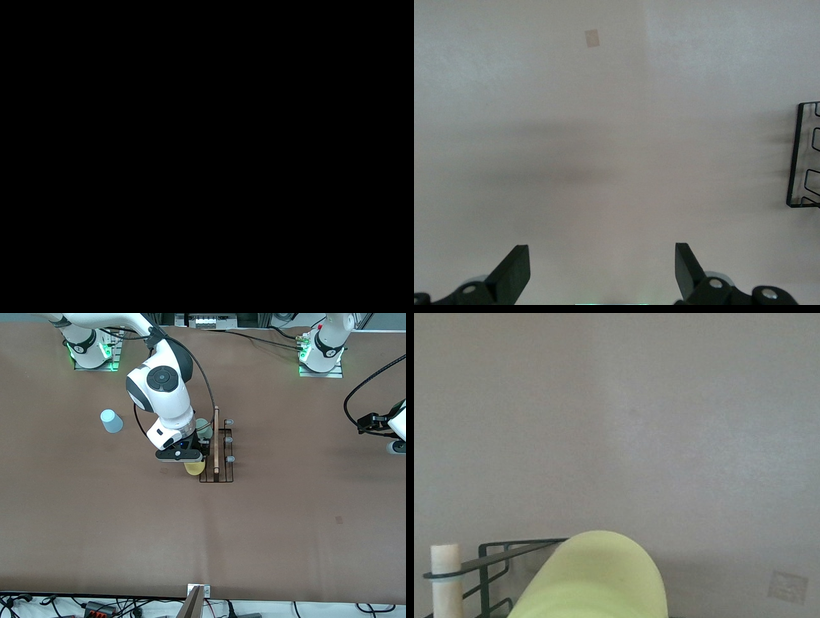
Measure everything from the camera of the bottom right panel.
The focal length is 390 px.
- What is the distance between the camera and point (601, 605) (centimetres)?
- Somewhere near 12.1 cm.
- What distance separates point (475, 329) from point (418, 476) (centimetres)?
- Close to 15.3 cm.
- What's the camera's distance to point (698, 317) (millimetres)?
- About 357 mm.
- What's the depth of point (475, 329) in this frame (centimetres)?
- The depth is 38.9 cm.
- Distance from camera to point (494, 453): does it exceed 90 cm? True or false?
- False.
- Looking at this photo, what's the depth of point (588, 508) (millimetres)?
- Point (588, 508) sits about 354 mm away.
